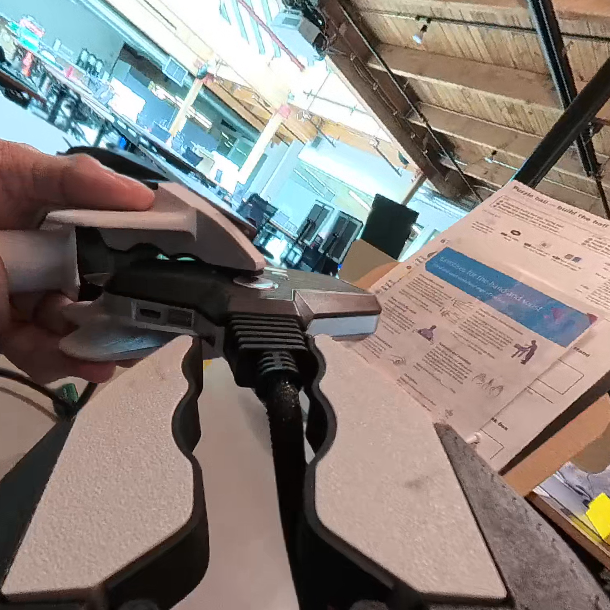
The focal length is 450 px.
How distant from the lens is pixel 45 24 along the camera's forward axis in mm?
5089

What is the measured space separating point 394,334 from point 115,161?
18.24 inches

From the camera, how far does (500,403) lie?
51.0 centimetres

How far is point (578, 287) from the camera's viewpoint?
0.59 m

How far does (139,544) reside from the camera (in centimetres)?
6.1

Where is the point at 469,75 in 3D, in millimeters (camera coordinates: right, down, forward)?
(1736, -2401, 5551)

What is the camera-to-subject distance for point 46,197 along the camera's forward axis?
6.74 inches

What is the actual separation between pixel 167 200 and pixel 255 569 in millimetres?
314

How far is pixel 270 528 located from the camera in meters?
0.41

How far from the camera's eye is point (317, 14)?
5.44m

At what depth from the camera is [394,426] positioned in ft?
0.30

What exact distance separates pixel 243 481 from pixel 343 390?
1.301 ft

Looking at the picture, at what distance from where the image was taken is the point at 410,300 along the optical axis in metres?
0.63

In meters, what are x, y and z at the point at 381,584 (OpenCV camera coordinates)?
(0.011, 0.041, 0.061)

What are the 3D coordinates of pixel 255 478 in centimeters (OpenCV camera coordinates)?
(-5.5, 19.8, 47.6)
